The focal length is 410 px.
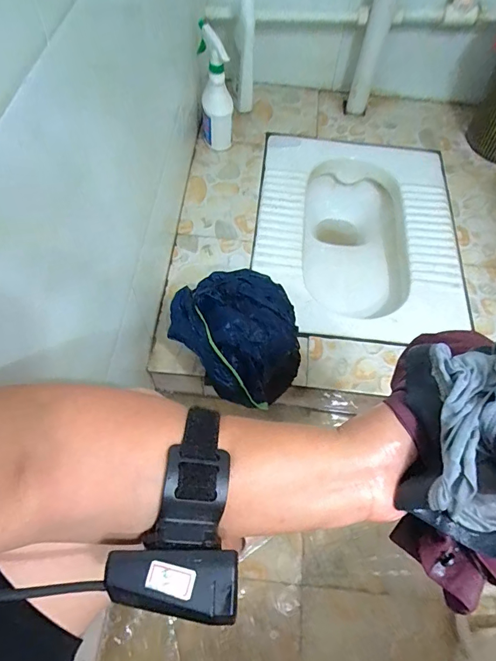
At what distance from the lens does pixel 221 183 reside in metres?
0.887

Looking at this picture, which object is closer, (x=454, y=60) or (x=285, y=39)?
(x=285, y=39)

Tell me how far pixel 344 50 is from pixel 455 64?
28.6 centimetres

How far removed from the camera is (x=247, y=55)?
2.964 ft

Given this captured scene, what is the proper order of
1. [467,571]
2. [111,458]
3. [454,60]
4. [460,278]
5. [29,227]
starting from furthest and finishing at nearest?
[454,60] > [460,278] > [29,227] > [467,571] > [111,458]

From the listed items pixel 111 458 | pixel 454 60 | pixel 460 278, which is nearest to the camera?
pixel 111 458

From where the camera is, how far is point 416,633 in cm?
60.0

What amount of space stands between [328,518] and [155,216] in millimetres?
561

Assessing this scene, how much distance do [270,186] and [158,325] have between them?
16.53 inches

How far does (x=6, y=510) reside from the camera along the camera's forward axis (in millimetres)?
204

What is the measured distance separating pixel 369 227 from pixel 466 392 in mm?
848

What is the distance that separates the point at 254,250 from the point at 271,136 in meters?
0.349

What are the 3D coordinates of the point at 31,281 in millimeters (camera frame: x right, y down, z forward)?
(-164, -37, 310)

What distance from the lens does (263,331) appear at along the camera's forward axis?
536mm

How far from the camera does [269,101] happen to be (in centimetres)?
99.4

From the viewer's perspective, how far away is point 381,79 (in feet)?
3.242

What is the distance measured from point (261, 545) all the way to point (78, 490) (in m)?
0.509

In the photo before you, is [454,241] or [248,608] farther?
[454,241]

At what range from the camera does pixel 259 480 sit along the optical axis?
23.4cm

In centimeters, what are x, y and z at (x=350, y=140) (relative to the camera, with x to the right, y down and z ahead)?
(25.2, -46.4, 100.1)

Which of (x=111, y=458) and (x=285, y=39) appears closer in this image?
(x=111, y=458)

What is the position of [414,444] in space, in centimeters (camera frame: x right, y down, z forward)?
(10.5, 7.2, 25.8)

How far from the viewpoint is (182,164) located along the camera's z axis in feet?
2.731
